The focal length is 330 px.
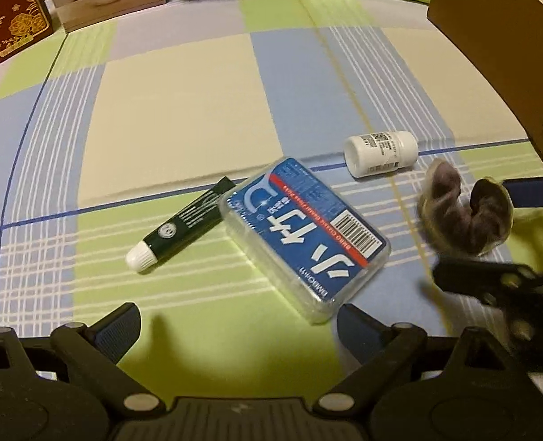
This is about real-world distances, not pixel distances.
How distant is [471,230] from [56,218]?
26.5 centimetres

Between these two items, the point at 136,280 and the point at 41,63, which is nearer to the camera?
the point at 136,280

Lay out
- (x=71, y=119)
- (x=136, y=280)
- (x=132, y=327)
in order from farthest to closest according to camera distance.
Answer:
(x=71, y=119), (x=136, y=280), (x=132, y=327)

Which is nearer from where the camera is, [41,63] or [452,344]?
[452,344]

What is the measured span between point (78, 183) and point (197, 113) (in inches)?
4.10

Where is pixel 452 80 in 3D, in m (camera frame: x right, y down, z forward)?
(0.184, -0.139, 0.278)

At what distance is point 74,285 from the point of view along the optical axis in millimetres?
178

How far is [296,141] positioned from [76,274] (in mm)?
173

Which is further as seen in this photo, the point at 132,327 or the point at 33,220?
the point at 33,220

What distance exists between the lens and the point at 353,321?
0.12 metres

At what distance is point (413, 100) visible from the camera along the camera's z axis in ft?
0.85

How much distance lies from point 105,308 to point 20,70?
0.32 m

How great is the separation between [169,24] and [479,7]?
1.107 feet

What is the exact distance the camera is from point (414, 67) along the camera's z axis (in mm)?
282

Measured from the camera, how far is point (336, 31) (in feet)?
1.00

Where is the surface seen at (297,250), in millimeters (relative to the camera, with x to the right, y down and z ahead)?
(13, 14, 162)

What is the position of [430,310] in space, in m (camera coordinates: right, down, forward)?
(0.096, 0.052, 0.178)

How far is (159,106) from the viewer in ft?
0.81

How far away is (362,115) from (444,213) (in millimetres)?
112

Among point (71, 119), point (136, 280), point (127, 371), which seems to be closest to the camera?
point (127, 371)

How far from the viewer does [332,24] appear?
31.0cm

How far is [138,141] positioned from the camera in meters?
0.23

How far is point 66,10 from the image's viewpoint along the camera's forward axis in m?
0.28
